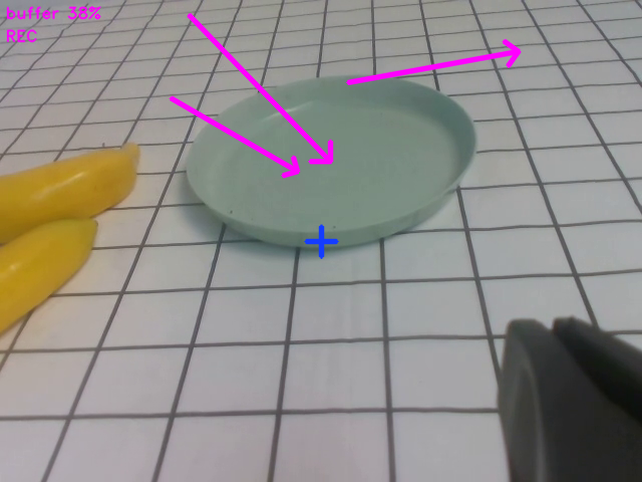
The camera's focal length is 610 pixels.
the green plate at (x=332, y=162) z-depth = 0.423 metres.
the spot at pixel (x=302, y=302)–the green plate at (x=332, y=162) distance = 0.133 metres.
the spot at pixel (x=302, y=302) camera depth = 0.327 metres.
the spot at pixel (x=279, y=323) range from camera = 0.316 metres.
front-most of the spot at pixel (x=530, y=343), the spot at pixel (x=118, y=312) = The spot at pixel (x=530, y=343).
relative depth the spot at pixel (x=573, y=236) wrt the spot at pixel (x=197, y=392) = 0.058 metres.
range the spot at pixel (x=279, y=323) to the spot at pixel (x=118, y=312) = 0.091 metres.
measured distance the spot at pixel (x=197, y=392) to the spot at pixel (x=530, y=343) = 0.211 metres.
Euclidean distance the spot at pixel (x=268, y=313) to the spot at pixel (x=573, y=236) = 0.177 metres.
